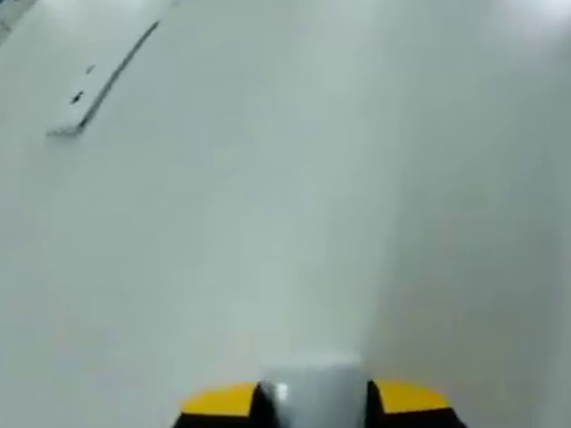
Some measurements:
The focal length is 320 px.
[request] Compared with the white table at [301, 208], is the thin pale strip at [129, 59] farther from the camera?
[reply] Yes
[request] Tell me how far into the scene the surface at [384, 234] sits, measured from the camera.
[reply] Roughly 0.139 m
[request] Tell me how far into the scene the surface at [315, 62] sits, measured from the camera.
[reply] Roughly 0.184 m
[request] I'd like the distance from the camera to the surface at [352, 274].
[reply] Roughly 0.135 m
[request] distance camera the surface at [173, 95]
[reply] Roughly 0.194 m
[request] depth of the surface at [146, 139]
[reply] Roughly 0.183 m
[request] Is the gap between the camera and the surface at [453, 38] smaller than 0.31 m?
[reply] Yes
